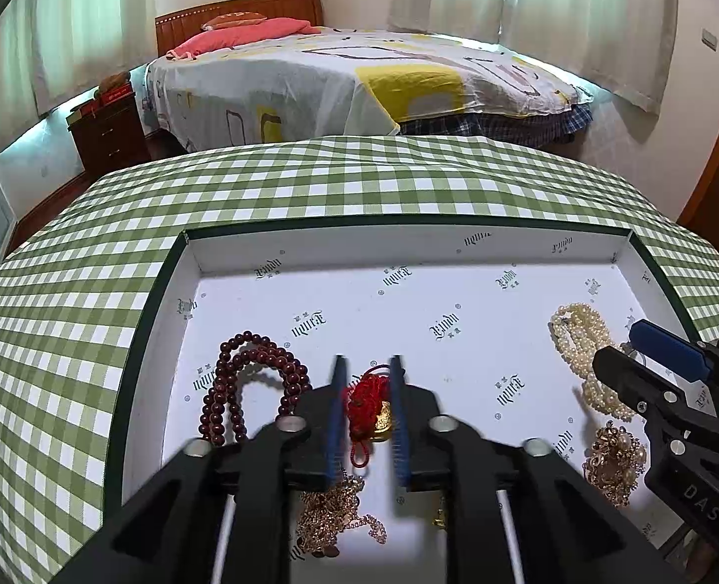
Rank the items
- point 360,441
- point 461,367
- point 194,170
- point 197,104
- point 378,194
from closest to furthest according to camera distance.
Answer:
point 360,441
point 461,367
point 378,194
point 194,170
point 197,104

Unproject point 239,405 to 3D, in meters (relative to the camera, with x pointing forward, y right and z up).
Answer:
(0.129, -0.056, -0.053)

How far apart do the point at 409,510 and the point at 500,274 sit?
148mm

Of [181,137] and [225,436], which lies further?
[181,137]

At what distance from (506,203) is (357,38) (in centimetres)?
108.1

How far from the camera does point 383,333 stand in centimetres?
15.6

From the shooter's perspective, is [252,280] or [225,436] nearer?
[225,436]

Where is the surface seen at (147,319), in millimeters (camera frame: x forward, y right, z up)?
(122, -102, -13)

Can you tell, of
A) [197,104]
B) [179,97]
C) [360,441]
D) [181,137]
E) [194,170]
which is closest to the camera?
[360,441]

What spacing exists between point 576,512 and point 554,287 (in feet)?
0.55

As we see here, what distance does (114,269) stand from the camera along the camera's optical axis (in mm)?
187

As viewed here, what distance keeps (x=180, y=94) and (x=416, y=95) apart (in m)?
0.98

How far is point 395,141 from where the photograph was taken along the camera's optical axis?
1.098ft

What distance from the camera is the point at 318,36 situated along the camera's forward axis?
117.9cm

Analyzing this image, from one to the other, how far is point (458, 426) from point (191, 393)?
12.4 centimetres

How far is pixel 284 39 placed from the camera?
118.2cm

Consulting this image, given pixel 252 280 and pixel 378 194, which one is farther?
pixel 378 194

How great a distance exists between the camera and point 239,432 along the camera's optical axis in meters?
0.12

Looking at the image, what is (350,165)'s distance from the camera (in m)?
0.27

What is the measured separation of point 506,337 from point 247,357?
0.13 m

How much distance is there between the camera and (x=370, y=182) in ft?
0.80

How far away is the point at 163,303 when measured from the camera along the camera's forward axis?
0.442 ft

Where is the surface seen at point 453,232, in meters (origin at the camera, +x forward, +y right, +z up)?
(0.173, 0.055, 0.035)
